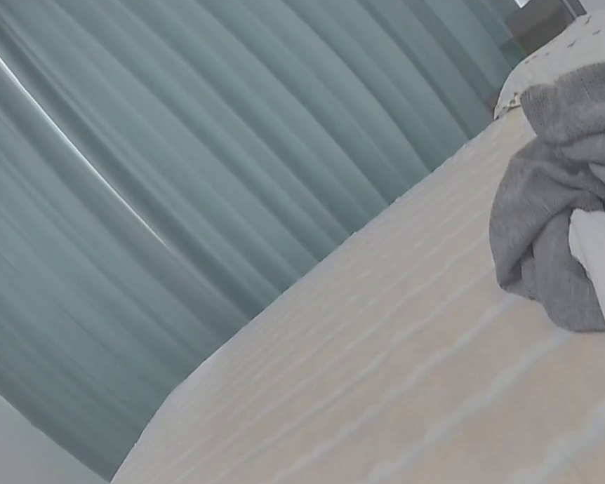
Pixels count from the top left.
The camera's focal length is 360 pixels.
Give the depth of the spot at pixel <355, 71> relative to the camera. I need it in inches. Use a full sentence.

The z-distance from the camera to the spot at pixel <355, 71> is 53.8in.

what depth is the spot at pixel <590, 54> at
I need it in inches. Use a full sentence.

The scene depth at the spot at pixel <590, 54> is 23.3in.

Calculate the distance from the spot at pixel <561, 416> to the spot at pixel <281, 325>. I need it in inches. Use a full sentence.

The spot at pixel <561, 416> and the spot at pixel <281, 325> sit about 28.3in from each other.

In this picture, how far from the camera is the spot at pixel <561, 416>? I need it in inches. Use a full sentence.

The spot at pixel <561, 416> has a depth from the camera of 6.1in.

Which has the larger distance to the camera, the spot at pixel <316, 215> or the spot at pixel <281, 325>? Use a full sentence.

Between the spot at pixel <316, 215> and the spot at pixel <281, 325>, the object deeper in the scene is the spot at pixel <316, 215>.

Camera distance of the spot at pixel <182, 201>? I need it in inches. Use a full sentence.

Along the camera's viewing axis, the spot at pixel <182, 201> is 60.2in out.

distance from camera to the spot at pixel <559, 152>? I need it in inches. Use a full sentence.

The estimated depth of the spot at pixel <559, 152> from the camera is 9.7in.

